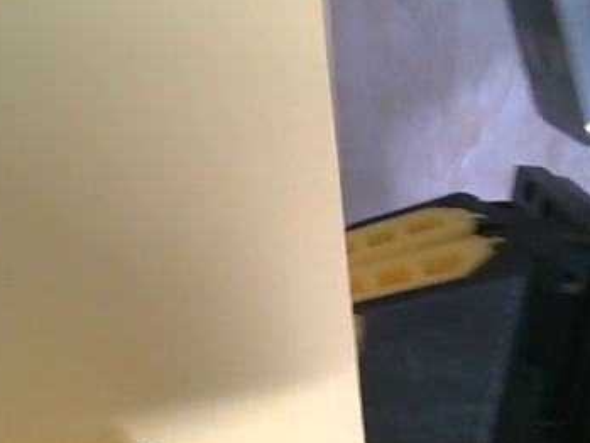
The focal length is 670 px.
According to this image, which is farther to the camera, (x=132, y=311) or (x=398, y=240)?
(x=398, y=240)

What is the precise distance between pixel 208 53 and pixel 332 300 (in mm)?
42

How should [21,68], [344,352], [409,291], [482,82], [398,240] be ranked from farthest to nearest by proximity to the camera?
1. [482,82]
2. [398,240]
3. [409,291]
4. [344,352]
5. [21,68]

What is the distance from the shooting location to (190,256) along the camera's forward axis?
3.72 inches

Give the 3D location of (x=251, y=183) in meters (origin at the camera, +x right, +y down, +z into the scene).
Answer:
(-0.006, -0.005, 0.096)

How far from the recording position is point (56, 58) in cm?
8.3

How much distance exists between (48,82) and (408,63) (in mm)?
185

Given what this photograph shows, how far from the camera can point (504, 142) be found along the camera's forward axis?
0.337 meters

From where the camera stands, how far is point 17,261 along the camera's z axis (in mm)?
86

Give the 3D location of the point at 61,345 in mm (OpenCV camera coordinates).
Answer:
(-32, 17, 90)

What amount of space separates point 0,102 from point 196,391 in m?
0.049

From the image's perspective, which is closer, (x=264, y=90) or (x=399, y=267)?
(x=264, y=90)

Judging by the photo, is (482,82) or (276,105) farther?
(482,82)

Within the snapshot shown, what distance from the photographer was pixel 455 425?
143 mm

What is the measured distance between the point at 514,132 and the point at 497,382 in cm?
23.7

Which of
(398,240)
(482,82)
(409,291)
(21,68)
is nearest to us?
(21,68)

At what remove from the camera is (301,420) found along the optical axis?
107 mm

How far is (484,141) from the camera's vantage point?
0.315 meters

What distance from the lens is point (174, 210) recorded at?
0.092 meters

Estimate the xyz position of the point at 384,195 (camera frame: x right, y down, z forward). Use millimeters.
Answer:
(32, -9, 243)

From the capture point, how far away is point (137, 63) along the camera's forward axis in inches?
3.41

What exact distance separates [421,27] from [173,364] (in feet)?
0.641

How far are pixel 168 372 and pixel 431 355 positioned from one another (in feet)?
0.208
